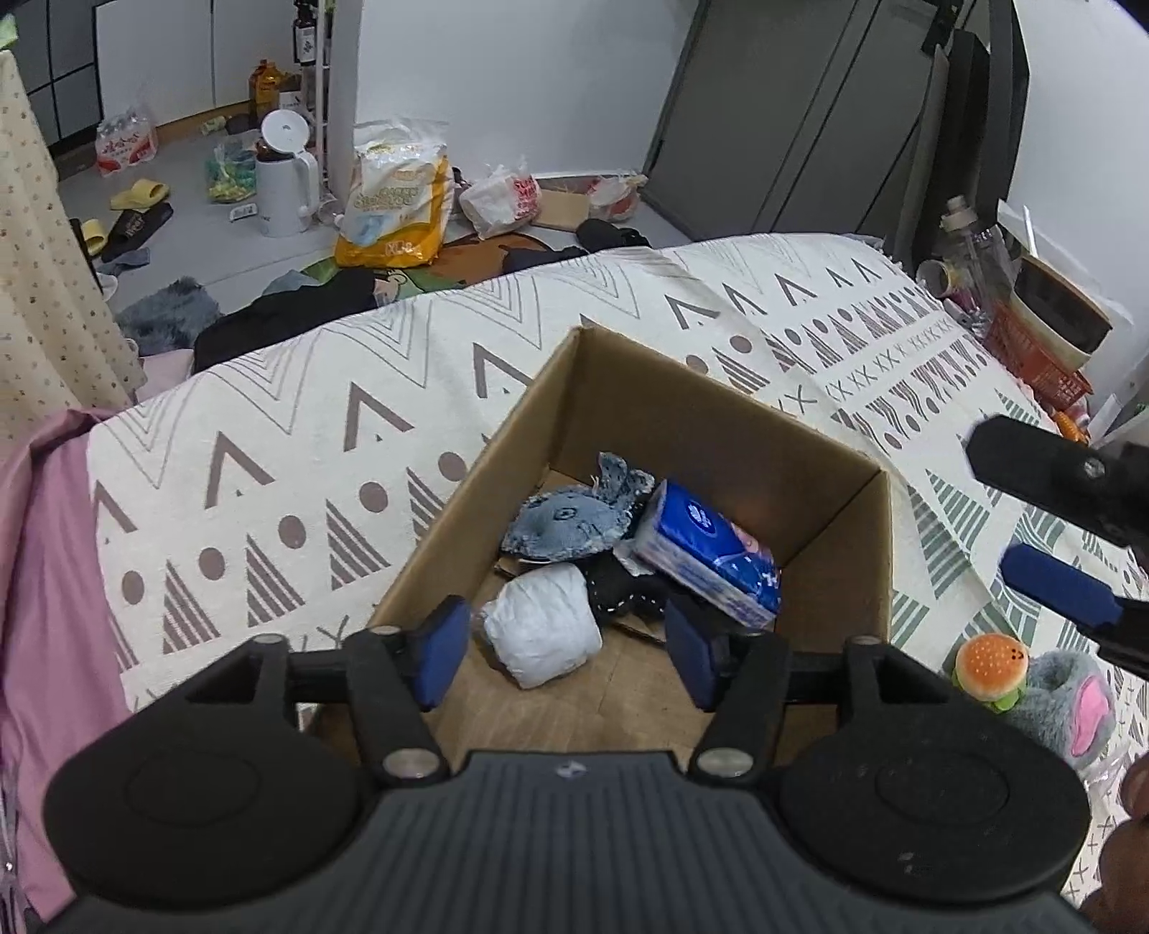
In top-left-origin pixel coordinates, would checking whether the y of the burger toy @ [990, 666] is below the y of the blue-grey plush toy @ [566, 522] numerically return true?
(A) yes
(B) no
(B)
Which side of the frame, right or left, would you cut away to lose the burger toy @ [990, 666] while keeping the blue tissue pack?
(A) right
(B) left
(A)
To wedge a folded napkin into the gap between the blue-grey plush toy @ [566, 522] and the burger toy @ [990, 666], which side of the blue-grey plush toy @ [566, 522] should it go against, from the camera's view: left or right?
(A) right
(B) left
(A)
